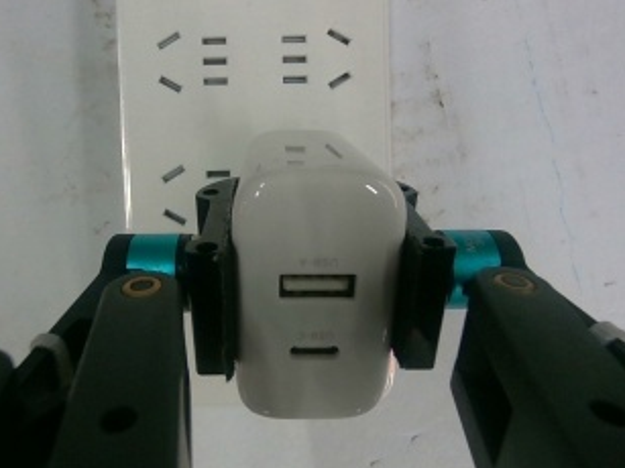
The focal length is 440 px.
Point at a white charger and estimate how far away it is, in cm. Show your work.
Location: (318, 218)
Opposite edges: (239, 274), (398, 274)
Apparent size = 398 - 239 = 159 px
Real size ≈ 3.1 cm
Depth = focal length · real size / apparent size = 440 · 3.1 / 159 = 8.6 cm
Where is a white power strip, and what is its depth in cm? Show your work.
Location: (243, 66)
Opposite edges: (123, 113), (387, 113)
Apparent size = 387 - 123 = 264 px
Real size ≈ 8.4 cm
Depth = focal length · real size / apparent size = 440 · 8.4 / 264 = 14.0 cm
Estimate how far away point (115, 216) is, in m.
0.170
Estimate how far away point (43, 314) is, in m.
0.171
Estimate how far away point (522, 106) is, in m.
0.172
